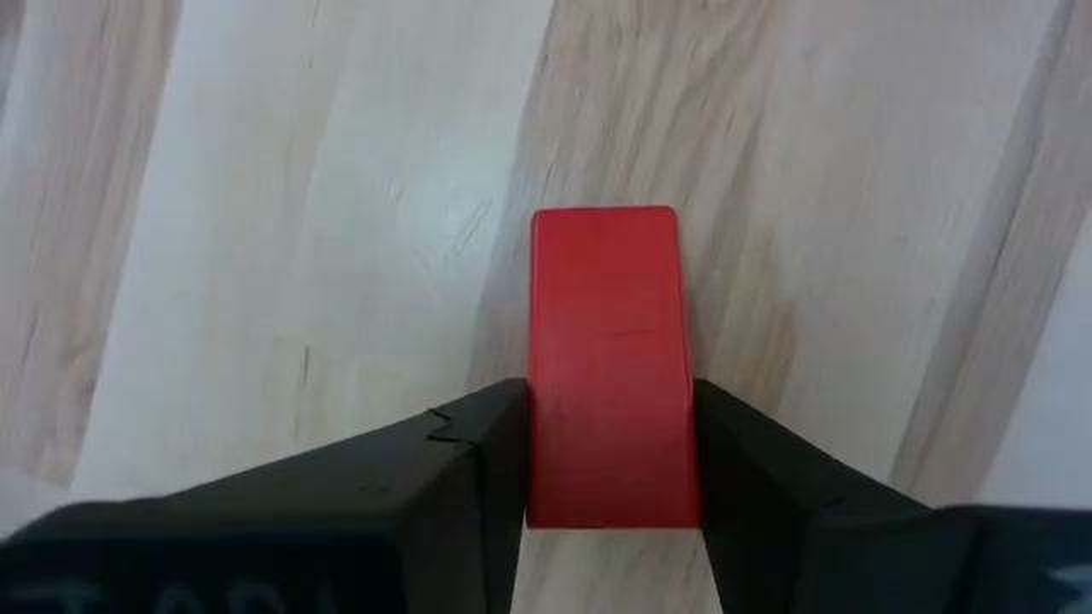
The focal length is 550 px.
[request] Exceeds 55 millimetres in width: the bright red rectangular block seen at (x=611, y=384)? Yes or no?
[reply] no
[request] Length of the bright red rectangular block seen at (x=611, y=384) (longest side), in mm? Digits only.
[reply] 55
